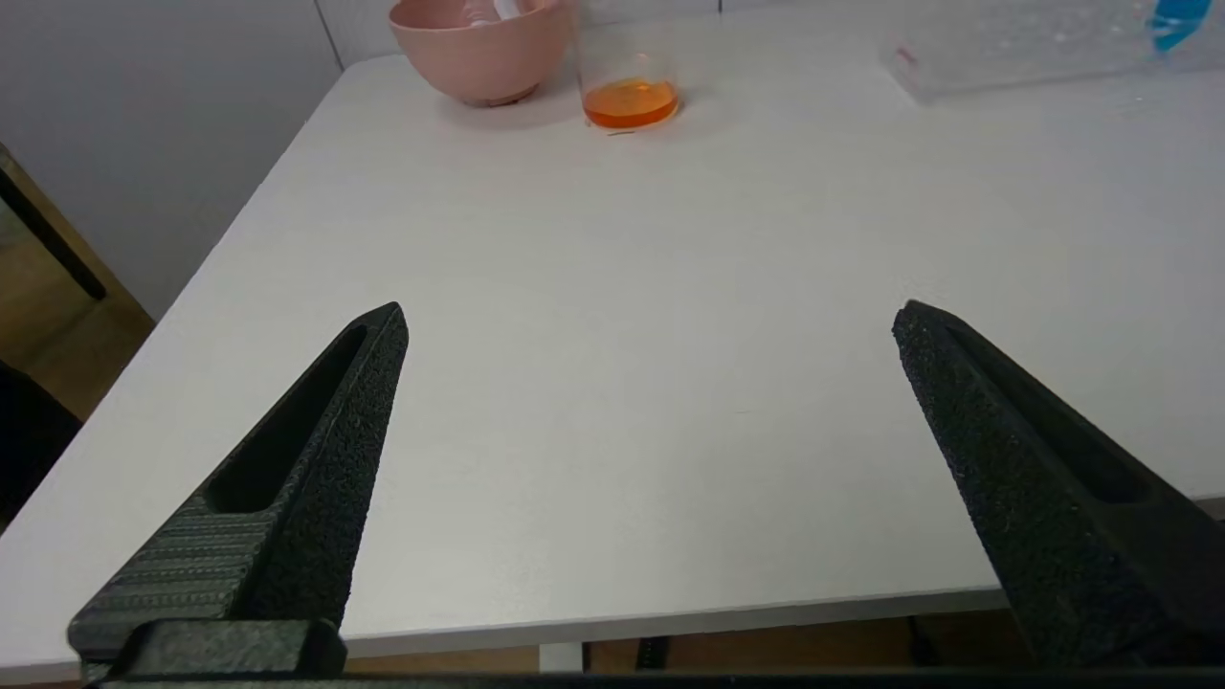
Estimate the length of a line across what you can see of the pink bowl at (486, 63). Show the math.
True size: about 12.4 cm
Opposite edges: (404, 53), (564, 53)
Size in pixels = 564 - 404 = 160 px
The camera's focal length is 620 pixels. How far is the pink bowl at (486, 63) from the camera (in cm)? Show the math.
Distance = focal length * true size / size in pixels = 620 * 12.4 / 160 = 48.0 cm
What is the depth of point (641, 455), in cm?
25.7
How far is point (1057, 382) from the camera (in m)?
0.257
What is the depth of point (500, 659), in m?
0.220
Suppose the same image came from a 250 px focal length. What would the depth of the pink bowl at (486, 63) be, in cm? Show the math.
Distance = focal length * true size / size in pixels = 250 * 12.4 / 160 = 19.4 cm
